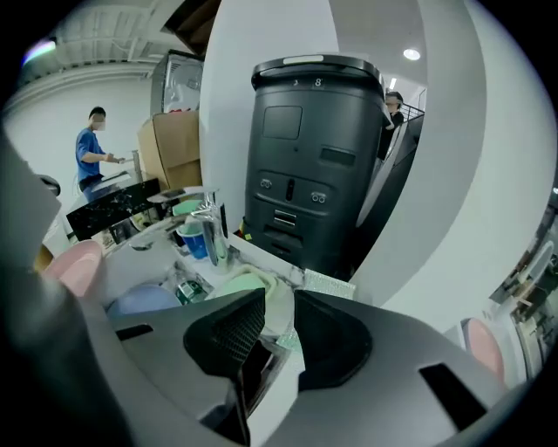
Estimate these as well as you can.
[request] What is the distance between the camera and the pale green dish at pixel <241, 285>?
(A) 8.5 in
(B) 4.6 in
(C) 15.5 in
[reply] A
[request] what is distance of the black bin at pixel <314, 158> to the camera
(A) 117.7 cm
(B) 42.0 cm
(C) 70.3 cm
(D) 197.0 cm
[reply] B
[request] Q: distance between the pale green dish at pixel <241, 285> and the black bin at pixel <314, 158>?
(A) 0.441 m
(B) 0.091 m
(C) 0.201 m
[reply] A
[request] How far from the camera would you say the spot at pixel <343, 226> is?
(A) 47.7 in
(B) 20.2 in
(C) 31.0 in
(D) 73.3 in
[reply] B
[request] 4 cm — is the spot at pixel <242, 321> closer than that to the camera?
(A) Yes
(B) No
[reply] B
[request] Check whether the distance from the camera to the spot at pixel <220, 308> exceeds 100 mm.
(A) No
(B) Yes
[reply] A
